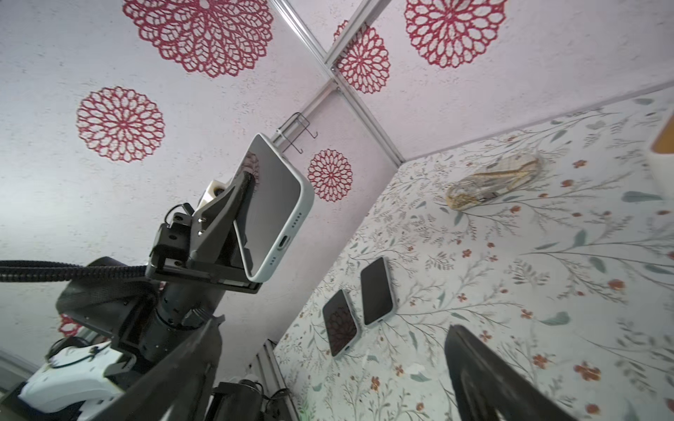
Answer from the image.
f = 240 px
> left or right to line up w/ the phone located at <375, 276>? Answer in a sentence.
Relative to the end effector, the phone located at <375, 276> falls on the right.
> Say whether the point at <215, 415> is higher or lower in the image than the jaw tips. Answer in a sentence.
In the image, the point at <215, 415> appears lower than the jaw tips.
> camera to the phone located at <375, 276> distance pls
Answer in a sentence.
Judging by eye, the phone located at <375, 276> is 20.4 inches from the camera.
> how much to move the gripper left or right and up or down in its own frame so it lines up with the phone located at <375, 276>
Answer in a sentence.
The alignment correction needed for the phone located at <375, 276> in the tool frame is 3.7 inches to the right and 11.0 inches down.
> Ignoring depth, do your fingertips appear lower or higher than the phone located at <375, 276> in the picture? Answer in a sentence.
The fingertips are lower in the picture.
